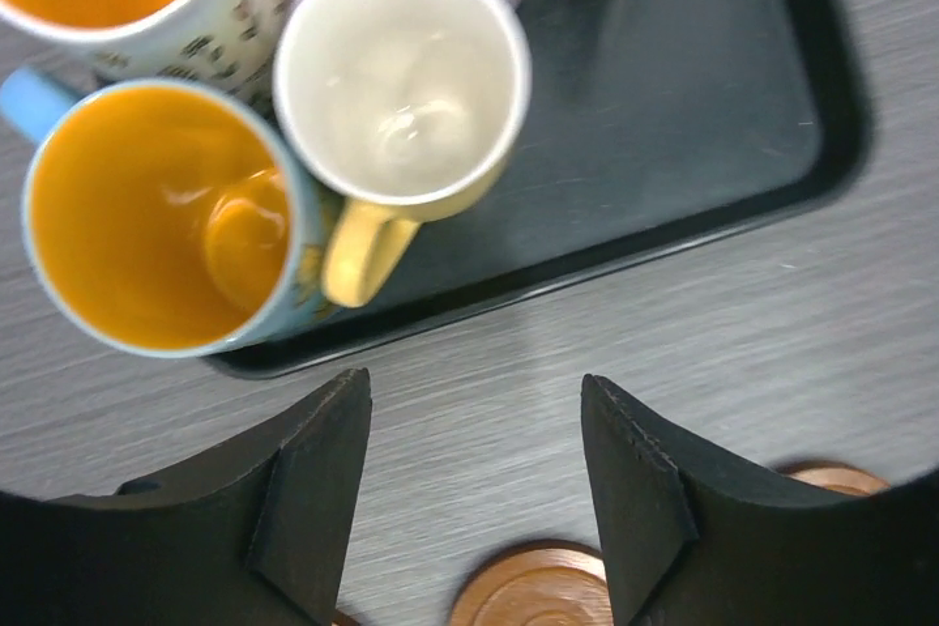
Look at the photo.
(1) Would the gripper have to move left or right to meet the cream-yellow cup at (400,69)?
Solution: left
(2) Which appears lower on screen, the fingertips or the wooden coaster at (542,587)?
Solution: The wooden coaster at (542,587).
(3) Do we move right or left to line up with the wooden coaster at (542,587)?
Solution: right
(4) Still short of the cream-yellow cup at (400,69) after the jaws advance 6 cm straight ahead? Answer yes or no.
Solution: Yes.
